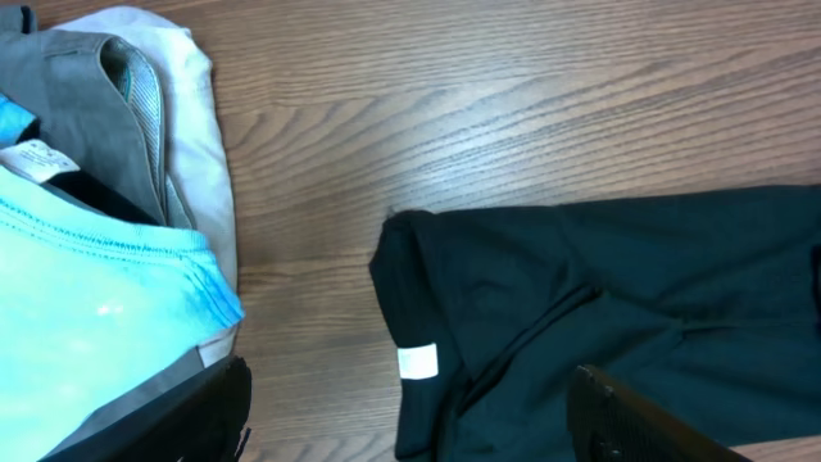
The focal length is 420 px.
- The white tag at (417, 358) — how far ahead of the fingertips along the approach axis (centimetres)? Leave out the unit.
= 19.0
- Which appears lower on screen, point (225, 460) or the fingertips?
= point (225, 460)
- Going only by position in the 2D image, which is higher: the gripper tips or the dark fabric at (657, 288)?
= the dark fabric at (657, 288)
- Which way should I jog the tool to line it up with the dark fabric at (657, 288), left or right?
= right
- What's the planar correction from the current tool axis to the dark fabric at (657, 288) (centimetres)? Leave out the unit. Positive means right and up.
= [20.4, -12.0]
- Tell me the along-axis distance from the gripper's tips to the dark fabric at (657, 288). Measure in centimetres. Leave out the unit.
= 21.7
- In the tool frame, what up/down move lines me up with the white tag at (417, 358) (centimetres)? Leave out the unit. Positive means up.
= -17.1
